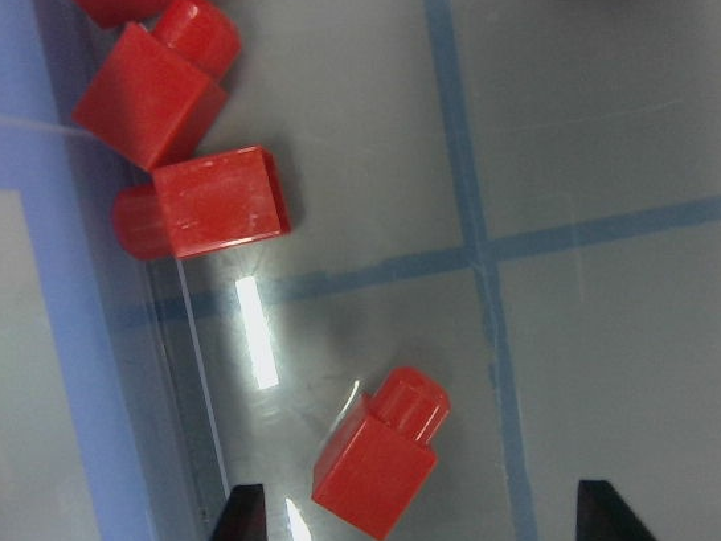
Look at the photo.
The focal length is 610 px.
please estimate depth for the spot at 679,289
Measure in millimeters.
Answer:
About 251 mm.
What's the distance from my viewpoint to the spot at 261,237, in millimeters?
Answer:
About 211 mm.
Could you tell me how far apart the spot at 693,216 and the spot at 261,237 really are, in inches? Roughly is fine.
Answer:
About 7 in.
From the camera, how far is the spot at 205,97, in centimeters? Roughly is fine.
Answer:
About 21 cm.
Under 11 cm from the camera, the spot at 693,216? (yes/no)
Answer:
No.
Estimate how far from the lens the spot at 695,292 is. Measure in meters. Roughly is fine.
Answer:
About 0.25 m.
